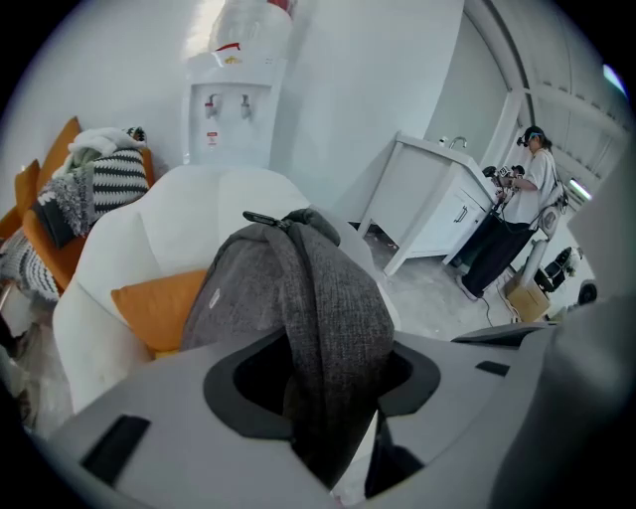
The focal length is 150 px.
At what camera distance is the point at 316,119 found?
0.598 metres

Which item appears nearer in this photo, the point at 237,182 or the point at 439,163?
the point at 237,182

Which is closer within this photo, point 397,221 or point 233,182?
point 233,182

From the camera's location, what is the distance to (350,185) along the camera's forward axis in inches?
35.95

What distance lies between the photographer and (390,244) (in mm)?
1205

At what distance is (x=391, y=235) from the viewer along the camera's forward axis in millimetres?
900

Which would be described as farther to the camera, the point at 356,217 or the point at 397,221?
the point at 356,217

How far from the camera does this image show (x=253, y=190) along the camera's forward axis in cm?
33.7

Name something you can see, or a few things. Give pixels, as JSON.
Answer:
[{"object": "orange fabric cushion", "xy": [154, 308]}, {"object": "grey woven-fabric backpack", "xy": [244, 294]}]

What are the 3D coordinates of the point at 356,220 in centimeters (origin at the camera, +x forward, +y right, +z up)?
(113.2, 29.3, 25.8)

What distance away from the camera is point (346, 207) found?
1028 millimetres

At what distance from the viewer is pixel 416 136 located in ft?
2.432

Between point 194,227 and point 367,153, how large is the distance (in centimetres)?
93.5

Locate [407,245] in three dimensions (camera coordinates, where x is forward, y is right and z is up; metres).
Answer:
(0.775, 0.505, 0.047)

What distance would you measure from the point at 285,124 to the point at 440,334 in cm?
140.7

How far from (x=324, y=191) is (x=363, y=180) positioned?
27.0 centimetres

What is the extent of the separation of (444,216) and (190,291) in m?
1.087

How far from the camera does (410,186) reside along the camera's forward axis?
2.396 ft
